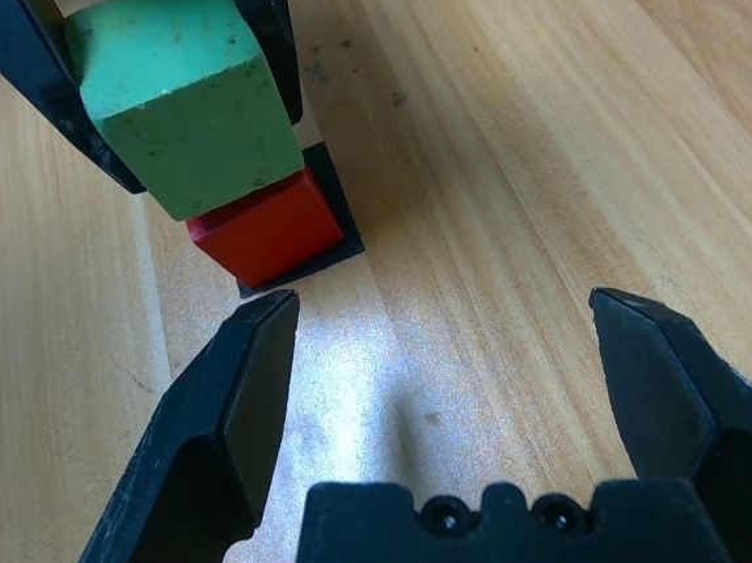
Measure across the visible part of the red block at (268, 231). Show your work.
True size ~ 4.1 cm
Endpoints: (212, 258), (327, 205)
Size in the image = sqrt((327 - 212)**2 + (258 - 205)**2) = 127 px
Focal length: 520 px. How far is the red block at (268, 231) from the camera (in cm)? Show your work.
Depth = focal length * true size / size in the image = 520 * 4.1 / 127 = 16.8 cm
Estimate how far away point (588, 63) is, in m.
0.201
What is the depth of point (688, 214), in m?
0.168
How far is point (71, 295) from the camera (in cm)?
20.5
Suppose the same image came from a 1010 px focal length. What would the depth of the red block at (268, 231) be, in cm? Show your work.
Depth = focal length * true size / size in the image = 1010 * 4.1 / 127 = 32.6 cm
